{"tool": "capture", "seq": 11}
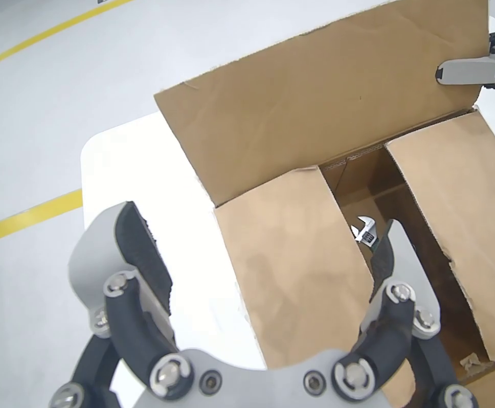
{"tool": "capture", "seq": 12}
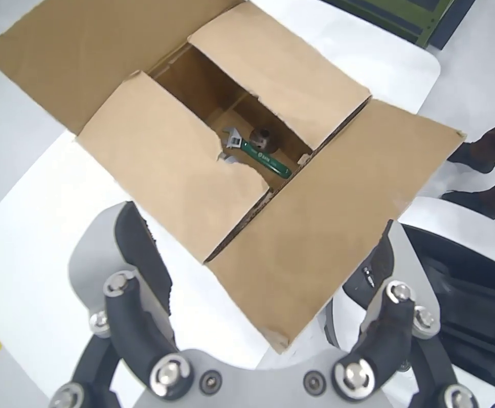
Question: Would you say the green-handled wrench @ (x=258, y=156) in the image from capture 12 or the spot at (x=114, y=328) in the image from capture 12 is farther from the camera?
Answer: Given the green-handled wrench @ (x=258, y=156) in the image from capture 12 and the spot at (x=114, y=328) in the image from capture 12, the farther one from the lens is the green-handled wrench @ (x=258, y=156) in the image from capture 12.

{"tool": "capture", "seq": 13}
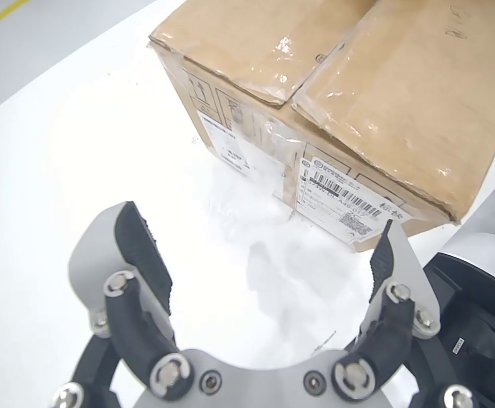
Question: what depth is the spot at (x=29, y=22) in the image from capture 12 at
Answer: The spot at (x=29, y=22) in the image from capture 12 sits 24.9 centimetres from the camera.

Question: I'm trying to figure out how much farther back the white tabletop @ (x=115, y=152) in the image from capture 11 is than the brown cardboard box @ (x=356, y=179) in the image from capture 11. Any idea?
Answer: The difference in camera distance, the white tabletop @ (x=115, y=152) in the image from capture 11 minus the brown cardboard box @ (x=356, y=179) in the image from capture 11, is 20.1 centimetres.

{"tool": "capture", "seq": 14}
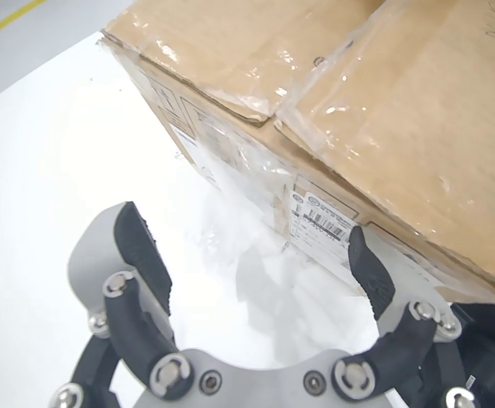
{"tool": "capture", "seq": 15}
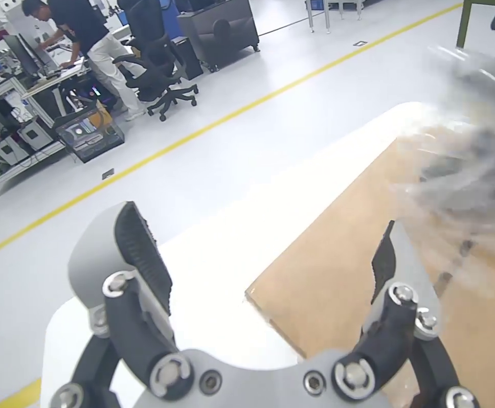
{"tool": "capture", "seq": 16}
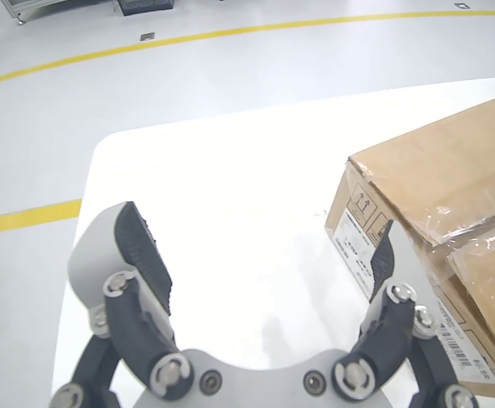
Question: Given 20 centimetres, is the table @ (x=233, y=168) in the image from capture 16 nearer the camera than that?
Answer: No

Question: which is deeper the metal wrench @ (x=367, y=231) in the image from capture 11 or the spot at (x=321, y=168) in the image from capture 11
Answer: Comparing how far the metal wrench @ (x=367, y=231) in the image from capture 11 and the spot at (x=321, y=168) in the image from capture 11 are from the camera, the farther is the metal wrench @ (x=367, y=231) in the image from capture 11.

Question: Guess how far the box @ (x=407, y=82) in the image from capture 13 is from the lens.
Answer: The depth at the box @ (x=407, y=82) in the image from capture 13 is 14.7 centimetres.

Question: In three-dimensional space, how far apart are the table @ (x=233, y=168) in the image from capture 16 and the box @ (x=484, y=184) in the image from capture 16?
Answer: The segment joining the table @ (x=233, y=168) in the image from capture 16 and the box @ (x=484, y=184) in the image from capture 16 has a length of 36.2 centimetres.

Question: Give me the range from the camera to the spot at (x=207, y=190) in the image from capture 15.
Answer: The camera sees the spot at (x=207, y=190) in the image from capture 15 at a depth of 165.1 centimetres.

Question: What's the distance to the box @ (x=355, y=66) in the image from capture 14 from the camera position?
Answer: The estimated depth of the box @ (x=355, y=66) in the image from capture 14 from the camera is 11.0 centimetres.

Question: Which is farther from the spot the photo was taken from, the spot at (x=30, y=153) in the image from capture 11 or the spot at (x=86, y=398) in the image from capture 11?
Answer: Given the spot at (x=30, y=153) in the image from capture 11 and the spot at (x=86, y=398) in the image from capture 11, the farther one from the lens is the spot at (x=30, y=153) in the image from capture 11.

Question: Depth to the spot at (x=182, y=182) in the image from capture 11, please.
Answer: From the look of it, the spot at (x=182, y=182) in the image from capture 11 is 48.0 centimetres from the camera.

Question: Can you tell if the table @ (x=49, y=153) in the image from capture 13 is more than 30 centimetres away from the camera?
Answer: Yes

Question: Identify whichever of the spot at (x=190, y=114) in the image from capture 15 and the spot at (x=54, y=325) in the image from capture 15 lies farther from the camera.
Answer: Of the spot at (x=190, y=114) in the image from capture 15 and the spot at (x=54, y=325) in the image from capture 15, the camera is farther from the spot at (x=190, y=114) in the image from capture 15.

